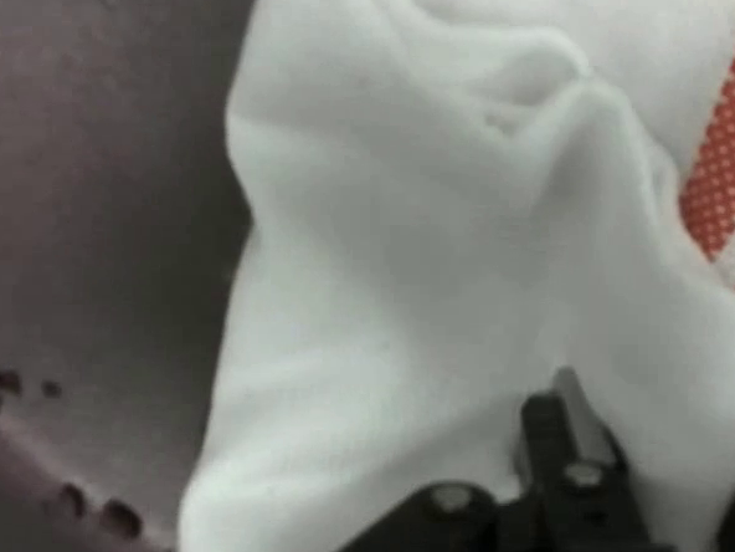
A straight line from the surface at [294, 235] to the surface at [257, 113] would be 2.0 cm long.
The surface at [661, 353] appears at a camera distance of 12.9 cm.
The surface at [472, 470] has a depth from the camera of 14.9 cm.
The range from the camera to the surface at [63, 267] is 16.7 cm.
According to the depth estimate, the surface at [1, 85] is 16.0 cm from the camera.
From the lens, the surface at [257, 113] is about 14.8 cm away.
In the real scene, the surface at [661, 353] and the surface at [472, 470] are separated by 3.9 cm, point to point.
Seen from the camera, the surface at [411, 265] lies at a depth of 15.1 cm.
